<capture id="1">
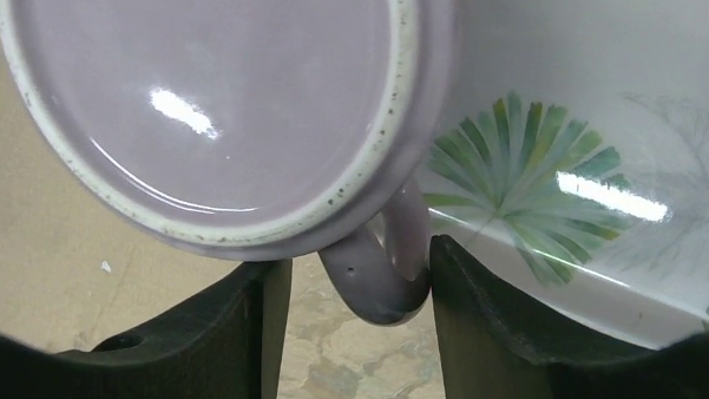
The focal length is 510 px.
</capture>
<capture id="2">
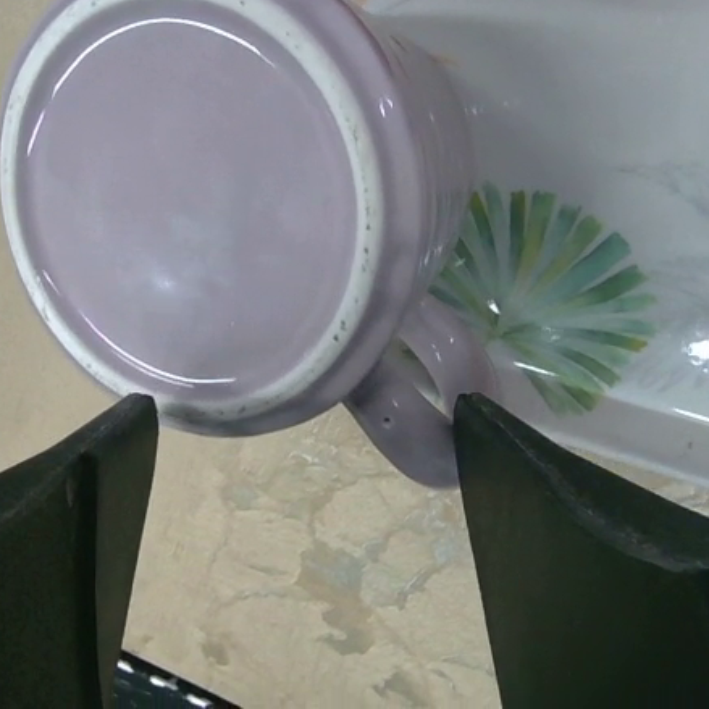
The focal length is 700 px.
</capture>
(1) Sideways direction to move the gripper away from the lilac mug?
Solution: Right
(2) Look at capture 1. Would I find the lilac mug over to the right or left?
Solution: Left
